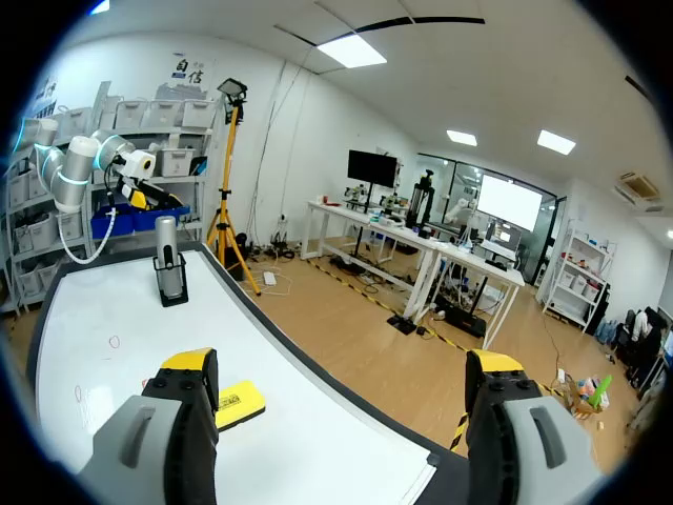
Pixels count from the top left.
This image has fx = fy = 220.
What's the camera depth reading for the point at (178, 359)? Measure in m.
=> 0.07 metres.
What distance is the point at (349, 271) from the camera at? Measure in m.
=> 2.75 metres.
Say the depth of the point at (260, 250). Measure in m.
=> 2.65 metres.
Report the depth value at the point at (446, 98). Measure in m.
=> 2.37 metres.
